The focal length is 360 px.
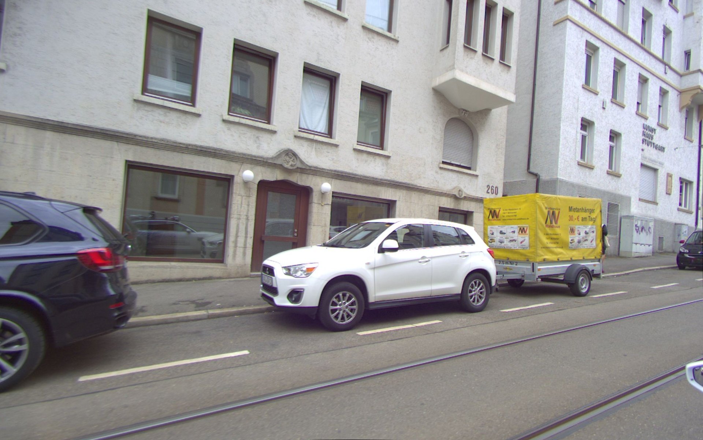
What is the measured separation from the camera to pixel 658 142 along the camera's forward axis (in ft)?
63.0

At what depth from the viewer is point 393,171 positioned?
1039 cm

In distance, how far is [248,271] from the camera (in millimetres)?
8267

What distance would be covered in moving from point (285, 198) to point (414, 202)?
12.7 feet

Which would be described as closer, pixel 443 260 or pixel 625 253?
pixel 443 260

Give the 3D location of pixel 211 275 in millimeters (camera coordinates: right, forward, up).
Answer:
(-3114, 7888, -1114)

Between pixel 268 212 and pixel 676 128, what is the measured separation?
942 inches

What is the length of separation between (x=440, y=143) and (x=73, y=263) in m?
10.0

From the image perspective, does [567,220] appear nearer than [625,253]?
Yes

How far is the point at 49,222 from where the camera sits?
3.45 m

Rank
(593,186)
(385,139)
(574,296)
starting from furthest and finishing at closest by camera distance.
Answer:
(593,186) > (385,139) > (574,296)

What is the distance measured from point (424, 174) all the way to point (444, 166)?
87cm

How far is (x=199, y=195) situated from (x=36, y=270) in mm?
9122

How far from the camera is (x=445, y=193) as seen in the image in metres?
11.4

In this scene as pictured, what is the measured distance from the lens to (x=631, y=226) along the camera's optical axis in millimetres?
16487

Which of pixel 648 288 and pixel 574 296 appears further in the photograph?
pixel 648 288

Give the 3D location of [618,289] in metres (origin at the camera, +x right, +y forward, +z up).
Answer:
(6.15, 8.39, -1.49)

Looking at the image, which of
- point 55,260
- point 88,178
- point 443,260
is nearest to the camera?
point 55,260

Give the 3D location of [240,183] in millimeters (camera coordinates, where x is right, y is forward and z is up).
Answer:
(-2576, 8179, 841)

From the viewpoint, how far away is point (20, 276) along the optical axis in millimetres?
3186

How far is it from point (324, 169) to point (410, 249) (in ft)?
13.7

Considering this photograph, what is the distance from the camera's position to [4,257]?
3.15 metres

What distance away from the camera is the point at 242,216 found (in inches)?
321
